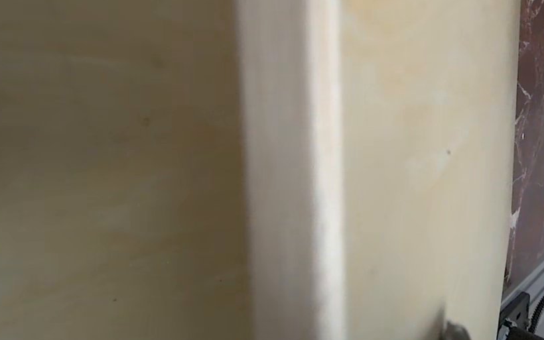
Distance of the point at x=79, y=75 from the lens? 16.8 cm.
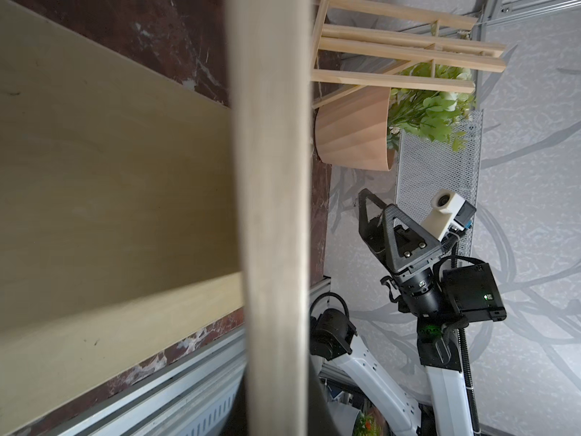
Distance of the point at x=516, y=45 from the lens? 65.3 cm.
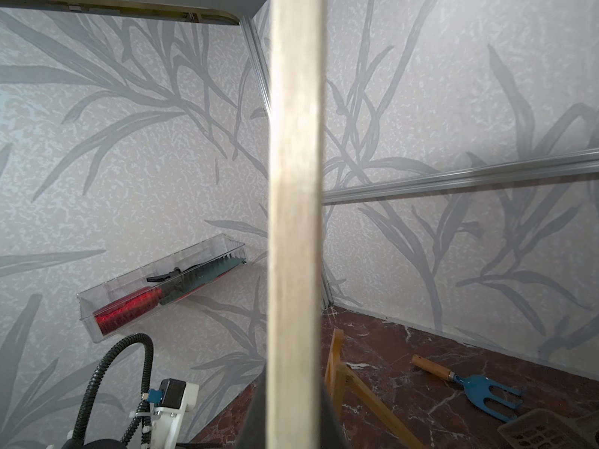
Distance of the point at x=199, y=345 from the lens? 68.5 cm.
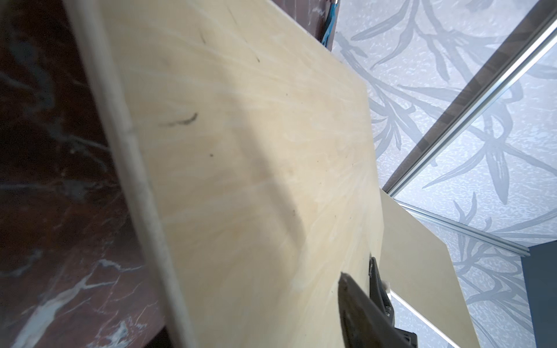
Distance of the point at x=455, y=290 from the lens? 47.4 cm.
